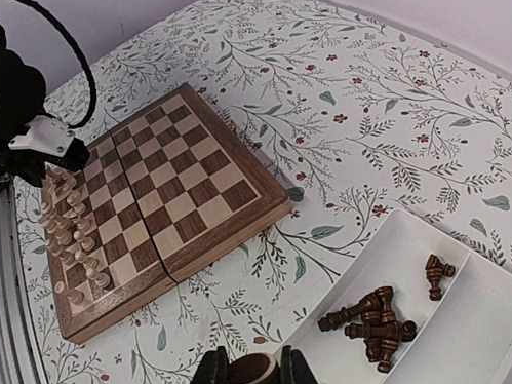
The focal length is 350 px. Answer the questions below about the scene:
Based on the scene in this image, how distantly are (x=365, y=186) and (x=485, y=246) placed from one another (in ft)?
0.46

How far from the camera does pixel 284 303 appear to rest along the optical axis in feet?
1.01

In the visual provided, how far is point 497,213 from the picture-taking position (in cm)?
29.6

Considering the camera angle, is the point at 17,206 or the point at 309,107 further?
the point at 17,206

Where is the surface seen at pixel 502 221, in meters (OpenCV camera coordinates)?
(0.247, 0.030, 0.289)

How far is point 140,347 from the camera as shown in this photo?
315 mm

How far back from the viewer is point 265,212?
34.6 centimetres

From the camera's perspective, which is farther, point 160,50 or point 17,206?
point 160,50

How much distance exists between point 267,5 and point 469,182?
567mm

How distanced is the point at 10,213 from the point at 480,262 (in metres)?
0.66

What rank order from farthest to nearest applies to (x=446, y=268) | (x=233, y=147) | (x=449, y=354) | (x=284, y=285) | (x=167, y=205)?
1. (x=233, y=147)
2. (x=167, y=205)
3. (x=284, y=285)
4. (x=446, y=268)
5. (x=449, y=354)

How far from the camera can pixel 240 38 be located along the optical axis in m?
0.61

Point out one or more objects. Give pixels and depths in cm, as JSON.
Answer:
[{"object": "small chessman", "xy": [253, 378], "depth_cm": 8.4}]

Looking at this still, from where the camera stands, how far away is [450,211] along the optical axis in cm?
31.4

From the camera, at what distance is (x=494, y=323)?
0.24 m

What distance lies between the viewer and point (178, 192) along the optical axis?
38.9cm

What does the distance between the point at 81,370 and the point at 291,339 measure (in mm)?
231

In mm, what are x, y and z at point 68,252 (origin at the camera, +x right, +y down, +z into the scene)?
(-228, 74, 381)
